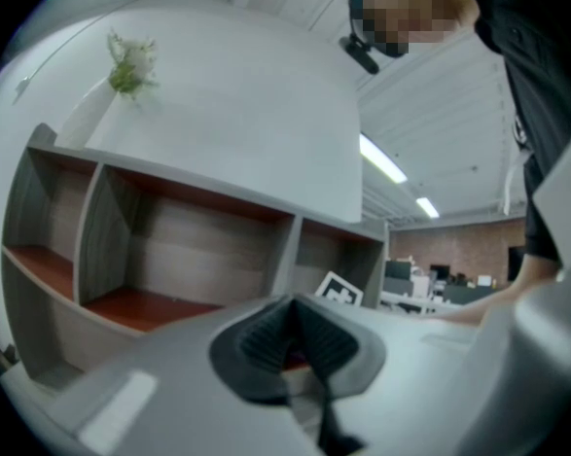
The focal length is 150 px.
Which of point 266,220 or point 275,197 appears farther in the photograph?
point 275,197

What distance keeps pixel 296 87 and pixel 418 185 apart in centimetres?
326.0

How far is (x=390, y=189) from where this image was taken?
2709 millimetres

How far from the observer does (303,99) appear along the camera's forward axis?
0.425 meters

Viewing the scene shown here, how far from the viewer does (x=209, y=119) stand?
0.294 metres

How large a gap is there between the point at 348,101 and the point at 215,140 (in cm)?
70.2

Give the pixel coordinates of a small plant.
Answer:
[129, 62]

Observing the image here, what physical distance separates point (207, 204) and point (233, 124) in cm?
23.1

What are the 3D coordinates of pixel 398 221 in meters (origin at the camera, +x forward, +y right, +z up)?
(4.071, 3.690, 0.199)

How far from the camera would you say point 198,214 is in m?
0.278

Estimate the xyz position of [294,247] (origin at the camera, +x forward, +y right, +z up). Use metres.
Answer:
(0.219, 0.013, -0.029)

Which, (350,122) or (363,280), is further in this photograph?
(350,122)

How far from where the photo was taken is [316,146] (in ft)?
1.406

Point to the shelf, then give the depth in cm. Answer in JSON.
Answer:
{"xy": [164, 247], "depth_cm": 25.0}

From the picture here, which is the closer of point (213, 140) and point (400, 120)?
point (213, 140)

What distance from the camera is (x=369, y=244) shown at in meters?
0.352

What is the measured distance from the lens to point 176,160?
10.34 inches

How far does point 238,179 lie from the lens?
0.320 m

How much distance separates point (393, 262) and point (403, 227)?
317.3 centimetres
